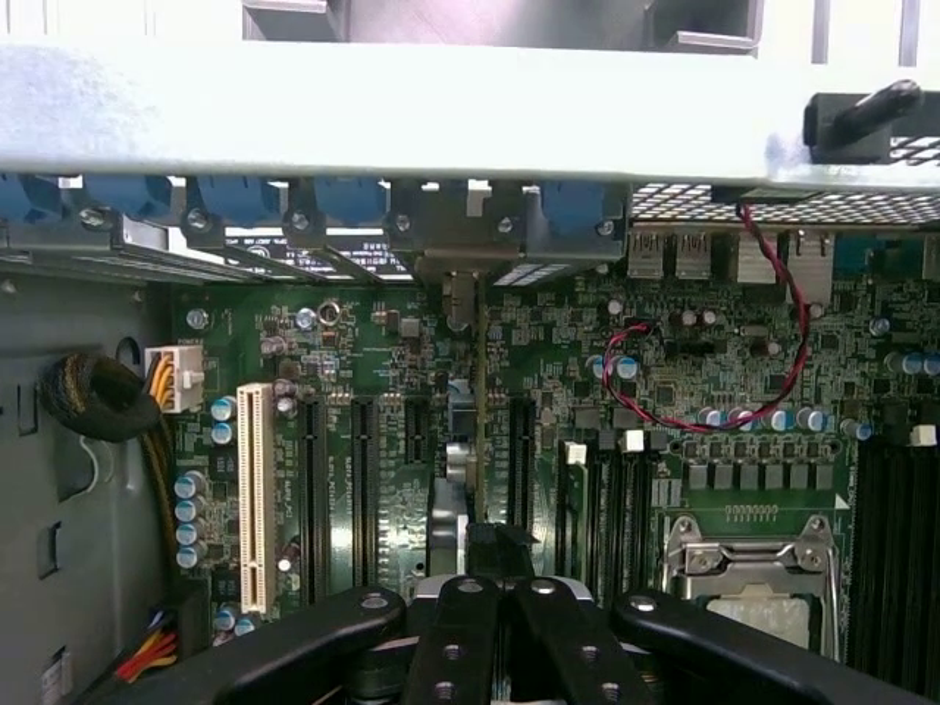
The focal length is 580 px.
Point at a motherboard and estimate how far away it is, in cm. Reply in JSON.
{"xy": [350, 395], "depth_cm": 22.6}
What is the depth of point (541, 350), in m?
0.228
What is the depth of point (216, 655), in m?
0.082
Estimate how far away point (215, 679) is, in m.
0.077
